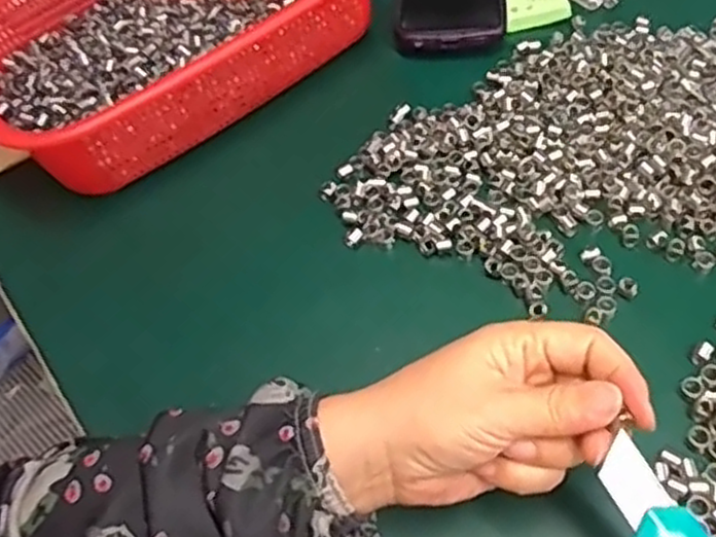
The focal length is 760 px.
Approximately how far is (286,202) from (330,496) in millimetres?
251

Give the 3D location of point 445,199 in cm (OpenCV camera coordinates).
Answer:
(5.3, -4.2, 45.3)

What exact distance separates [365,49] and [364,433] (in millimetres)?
337

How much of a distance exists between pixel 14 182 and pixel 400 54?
0.280 m

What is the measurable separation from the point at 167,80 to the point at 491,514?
11.81 inches

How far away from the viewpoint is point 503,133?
468 mm

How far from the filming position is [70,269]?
51.6 centimetres

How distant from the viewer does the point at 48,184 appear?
52.6cm

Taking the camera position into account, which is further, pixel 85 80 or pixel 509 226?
pixel 85 80

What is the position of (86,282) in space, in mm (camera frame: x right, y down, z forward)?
(-176, 8, 517)

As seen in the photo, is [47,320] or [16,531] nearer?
[16,531]

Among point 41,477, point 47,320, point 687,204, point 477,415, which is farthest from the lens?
point 47,320

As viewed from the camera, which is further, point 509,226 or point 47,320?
point 47,320

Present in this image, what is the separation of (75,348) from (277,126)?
0.195 m

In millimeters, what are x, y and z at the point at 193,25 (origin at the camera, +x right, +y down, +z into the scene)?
(-118, -176, 554)

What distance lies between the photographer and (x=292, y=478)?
0.308 metres

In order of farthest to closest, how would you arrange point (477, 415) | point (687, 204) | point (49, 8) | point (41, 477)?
point (49, 8)
point (687, 204)
point (41, 477)
point (477, 415)

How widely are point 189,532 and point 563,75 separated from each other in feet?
1.160

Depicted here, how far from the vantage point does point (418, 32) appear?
1.739 ft

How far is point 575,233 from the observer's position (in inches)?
16.88

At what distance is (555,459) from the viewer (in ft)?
0.989

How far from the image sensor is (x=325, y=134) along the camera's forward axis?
0.524 m

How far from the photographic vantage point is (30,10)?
58.7 centimetres
